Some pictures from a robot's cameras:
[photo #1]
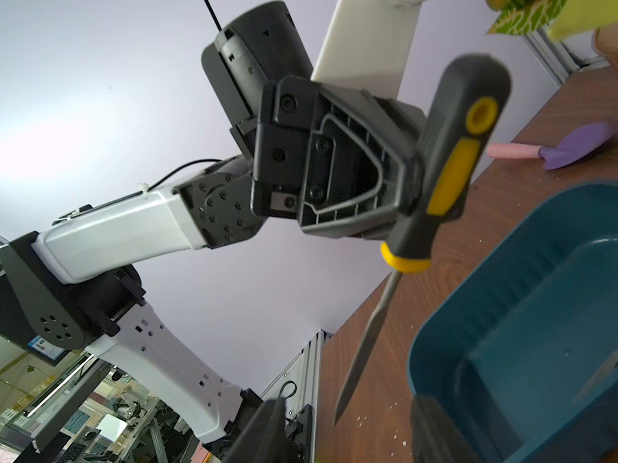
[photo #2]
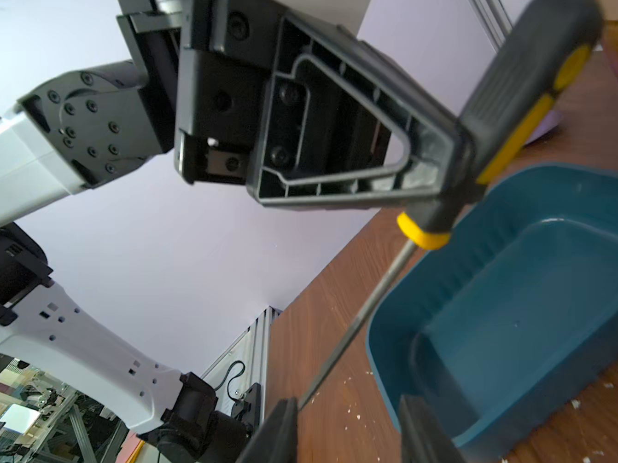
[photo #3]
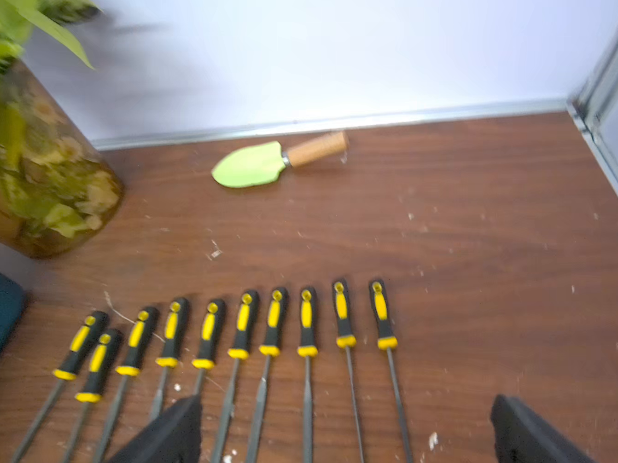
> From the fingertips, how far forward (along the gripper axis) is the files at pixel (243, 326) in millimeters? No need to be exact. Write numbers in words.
one hundred seventy-five millimetres
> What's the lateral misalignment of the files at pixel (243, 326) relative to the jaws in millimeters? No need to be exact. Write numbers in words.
eighty-eight millimetres left
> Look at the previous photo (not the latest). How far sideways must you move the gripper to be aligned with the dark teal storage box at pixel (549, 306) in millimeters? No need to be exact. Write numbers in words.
one hundred ninety millimetres right
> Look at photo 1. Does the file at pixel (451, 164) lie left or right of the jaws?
right
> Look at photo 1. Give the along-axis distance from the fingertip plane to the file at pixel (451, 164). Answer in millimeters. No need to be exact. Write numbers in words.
twenty-eight millimetres
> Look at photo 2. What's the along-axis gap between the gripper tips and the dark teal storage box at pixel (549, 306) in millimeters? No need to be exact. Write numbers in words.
one hundred fifty-nine millimetres
